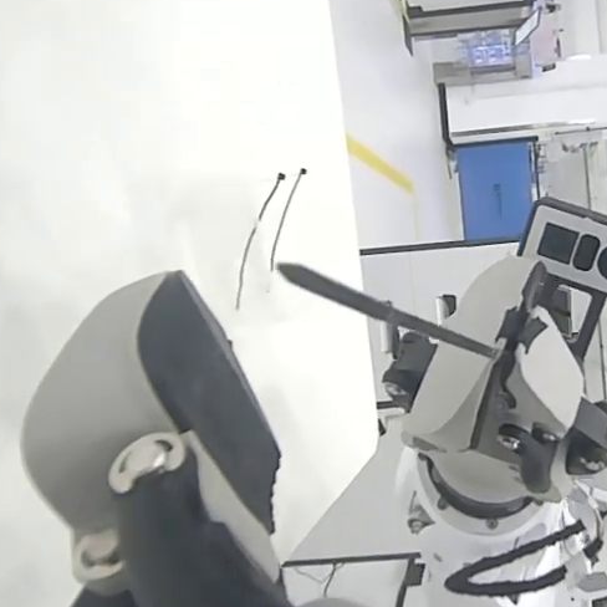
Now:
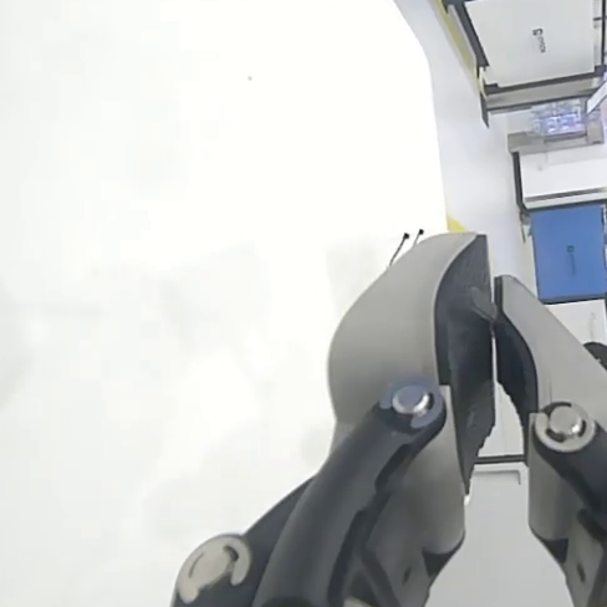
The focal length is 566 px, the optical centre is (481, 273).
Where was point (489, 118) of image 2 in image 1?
[412, 45]
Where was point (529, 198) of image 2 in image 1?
[455, 133]
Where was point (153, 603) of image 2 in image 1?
out of view
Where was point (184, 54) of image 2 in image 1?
out of view
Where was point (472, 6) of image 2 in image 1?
out of view
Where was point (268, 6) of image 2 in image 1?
out of view
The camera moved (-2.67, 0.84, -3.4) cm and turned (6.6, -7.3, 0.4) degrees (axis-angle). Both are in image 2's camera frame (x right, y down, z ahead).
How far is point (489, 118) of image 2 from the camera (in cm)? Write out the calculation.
Same point in image 1: (412, 45)
Lens distortion: small
Corrected for the turn = (412, 45) rotated by (-6.6, 7.3, -0.4) degrees = (484, 119)
Disparity in x = 484 - 489 = -5 px, too small to triangulate
Estimated depth ≈ 367.0 cm
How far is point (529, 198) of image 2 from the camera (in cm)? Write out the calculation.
Same point in image 1: (455, 133)
Lens distortion: small
Corrected for the turn = (455, 133) rotated by (-6.6, 7.3, -0.4) degrees = (526, 200)
Disparity in x = 526 - 529 = -3 px, too small to triangulate
Estimated depth ≈ 361.4 cm
